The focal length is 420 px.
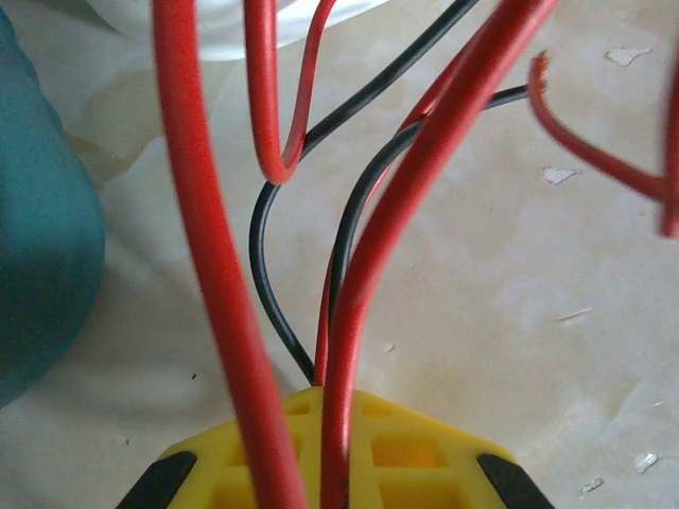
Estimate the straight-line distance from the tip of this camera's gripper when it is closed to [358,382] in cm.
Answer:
1.4

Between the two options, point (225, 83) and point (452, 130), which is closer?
point (452, 130)

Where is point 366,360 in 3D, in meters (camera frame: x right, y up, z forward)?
(0.009, -0.026, 0.107)

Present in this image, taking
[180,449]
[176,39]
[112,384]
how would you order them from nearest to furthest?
[176,39], [180,449], [112,384]

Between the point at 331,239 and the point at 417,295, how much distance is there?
0.028 m

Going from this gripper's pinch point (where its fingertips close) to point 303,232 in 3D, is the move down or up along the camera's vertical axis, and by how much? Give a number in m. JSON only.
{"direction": "up", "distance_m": 0.041}

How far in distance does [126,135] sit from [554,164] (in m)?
0.125

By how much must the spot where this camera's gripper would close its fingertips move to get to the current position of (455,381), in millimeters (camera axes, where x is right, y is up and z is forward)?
(31, 2, 14)

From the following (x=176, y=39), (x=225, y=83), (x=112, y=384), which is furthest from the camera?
(x=225, y=83)

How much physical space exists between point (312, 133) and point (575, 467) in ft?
0.370

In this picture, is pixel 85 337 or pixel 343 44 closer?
pixel 85 337

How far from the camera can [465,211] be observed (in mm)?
119

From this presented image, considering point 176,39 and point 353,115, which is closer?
point 176,39

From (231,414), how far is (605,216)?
0.119 m

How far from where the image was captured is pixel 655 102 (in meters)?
0.133

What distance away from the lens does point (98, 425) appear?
99mm

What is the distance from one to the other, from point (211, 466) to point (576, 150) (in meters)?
0.130

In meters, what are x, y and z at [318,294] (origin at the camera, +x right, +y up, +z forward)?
(-0.004, -0.010, 0.110)

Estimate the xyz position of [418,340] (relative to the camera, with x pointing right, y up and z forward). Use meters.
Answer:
(0.023, -0.022, 0.110)

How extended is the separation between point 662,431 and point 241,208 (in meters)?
0.127

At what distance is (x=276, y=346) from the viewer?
10.6 centimetres

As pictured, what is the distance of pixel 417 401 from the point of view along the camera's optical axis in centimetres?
10.6

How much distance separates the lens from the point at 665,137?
0.426 feet

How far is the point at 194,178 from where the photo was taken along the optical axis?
0.126ft

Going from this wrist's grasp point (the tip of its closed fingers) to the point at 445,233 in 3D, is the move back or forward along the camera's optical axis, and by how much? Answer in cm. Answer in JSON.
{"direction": "forward", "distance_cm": 2.3}

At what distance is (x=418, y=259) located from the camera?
11.5 centimetres

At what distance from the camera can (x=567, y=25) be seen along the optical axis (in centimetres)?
13.7
